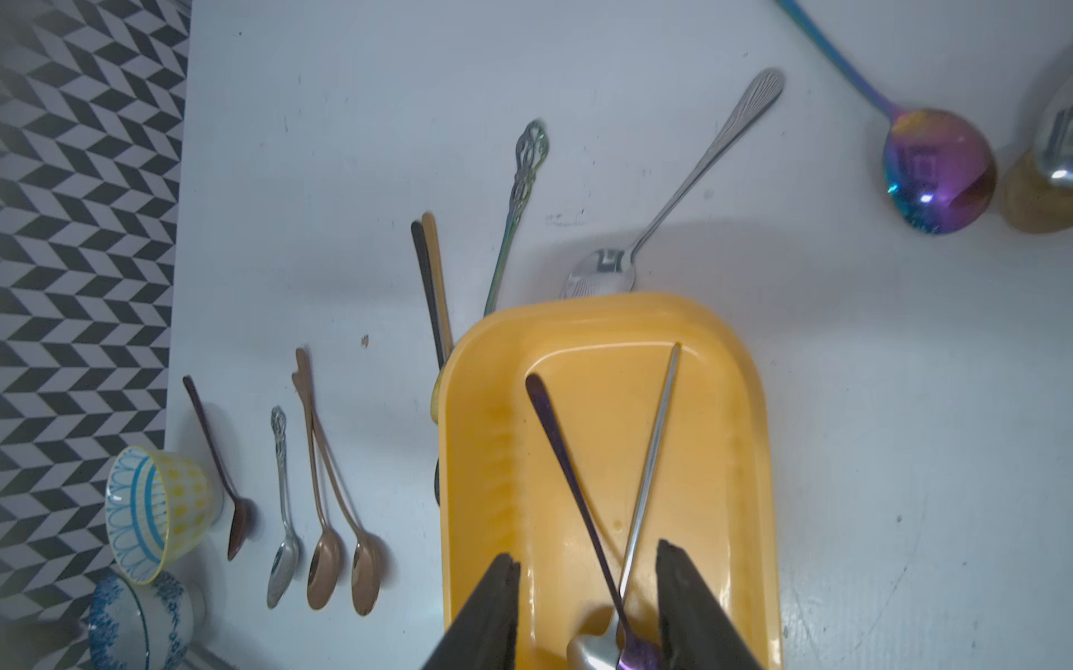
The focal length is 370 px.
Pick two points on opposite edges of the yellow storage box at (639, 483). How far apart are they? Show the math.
True size: about 16.4 cm
Opposite edges: (441, 492), (771, 478)
Size in pixels = sqrt((771 - 441)^2 + (492 - 478)^2) = 330 px
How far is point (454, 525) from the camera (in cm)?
21.1
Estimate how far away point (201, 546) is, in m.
0.400
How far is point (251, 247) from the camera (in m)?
0.390
